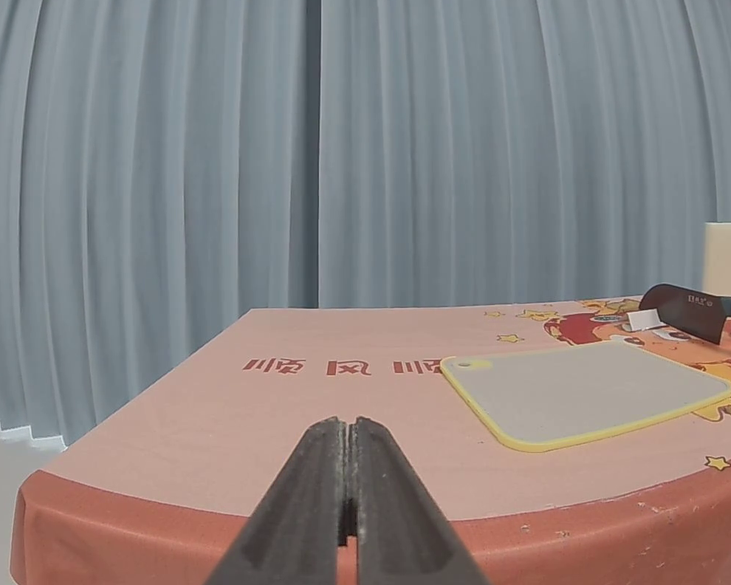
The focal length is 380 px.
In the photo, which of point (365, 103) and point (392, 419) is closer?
point (392, 419)

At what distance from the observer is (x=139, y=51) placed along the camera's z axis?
3.456 ft

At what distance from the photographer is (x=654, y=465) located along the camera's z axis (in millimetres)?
212

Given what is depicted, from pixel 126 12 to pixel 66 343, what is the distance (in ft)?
4.38

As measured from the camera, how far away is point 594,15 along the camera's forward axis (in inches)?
42.02

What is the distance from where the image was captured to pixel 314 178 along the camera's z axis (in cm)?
116.4

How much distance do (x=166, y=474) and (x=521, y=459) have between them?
23.0 cm

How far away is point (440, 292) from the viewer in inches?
48.65

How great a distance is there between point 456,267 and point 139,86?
126.7 cm

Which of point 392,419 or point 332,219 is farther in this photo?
point 332,219

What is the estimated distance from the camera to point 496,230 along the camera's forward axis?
120.3 centimetres

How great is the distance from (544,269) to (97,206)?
159.3 cm

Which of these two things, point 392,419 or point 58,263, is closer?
point 392,419

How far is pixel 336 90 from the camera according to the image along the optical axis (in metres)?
1.11

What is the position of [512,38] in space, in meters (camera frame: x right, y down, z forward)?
(0.530, -0.858, 1.104)

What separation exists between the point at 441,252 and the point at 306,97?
26.46 inches

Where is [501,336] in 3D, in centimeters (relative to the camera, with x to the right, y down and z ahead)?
(19.3, 6.5, 53.6)

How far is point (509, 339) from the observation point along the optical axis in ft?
1.72

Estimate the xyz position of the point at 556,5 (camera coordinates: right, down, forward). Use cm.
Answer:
(73.1, -101.6, 108.0)

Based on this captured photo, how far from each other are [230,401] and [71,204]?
1346 mm

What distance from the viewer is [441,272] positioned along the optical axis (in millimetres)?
1223
